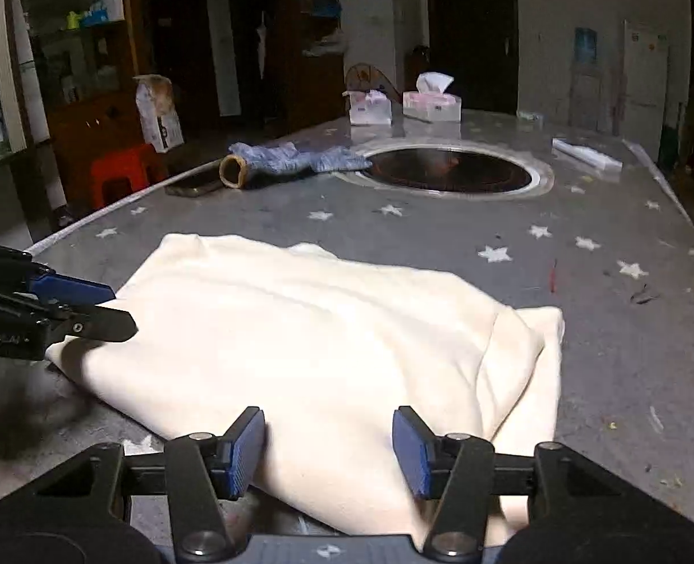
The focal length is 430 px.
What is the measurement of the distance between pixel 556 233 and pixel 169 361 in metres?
0.34

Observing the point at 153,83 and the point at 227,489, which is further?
the point at 153,83

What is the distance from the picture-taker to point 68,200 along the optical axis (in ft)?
5.65

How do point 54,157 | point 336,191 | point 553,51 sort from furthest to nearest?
point 553,51, point 54,157, point 336,191

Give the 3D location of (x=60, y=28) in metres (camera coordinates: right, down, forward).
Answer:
(-1.524, -1.431, 1.617)

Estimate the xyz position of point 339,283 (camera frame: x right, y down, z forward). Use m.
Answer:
(-0.004, 0.001, 0.246)

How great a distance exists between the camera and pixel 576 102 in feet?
12.68

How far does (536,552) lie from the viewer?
0.149 ft

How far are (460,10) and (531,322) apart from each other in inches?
199.37

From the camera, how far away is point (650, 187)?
0.51m

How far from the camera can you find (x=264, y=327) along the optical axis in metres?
0.21

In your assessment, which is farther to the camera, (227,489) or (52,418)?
(52,418)

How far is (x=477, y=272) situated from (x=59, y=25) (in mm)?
2535

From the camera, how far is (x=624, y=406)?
0.18 metres

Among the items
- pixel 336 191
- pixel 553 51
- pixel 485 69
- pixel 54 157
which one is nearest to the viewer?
pixel 336 191

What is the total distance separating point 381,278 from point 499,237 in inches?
6.15

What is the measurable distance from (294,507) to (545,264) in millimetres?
262

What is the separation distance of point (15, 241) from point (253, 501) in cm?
207.0

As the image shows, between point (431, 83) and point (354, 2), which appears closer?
point (431, 83)

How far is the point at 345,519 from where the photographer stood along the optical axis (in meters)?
0.13

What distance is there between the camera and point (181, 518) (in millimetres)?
56

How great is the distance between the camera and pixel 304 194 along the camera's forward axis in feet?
1.51

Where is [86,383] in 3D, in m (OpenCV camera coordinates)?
(-0.138, 0.052, 0.190)
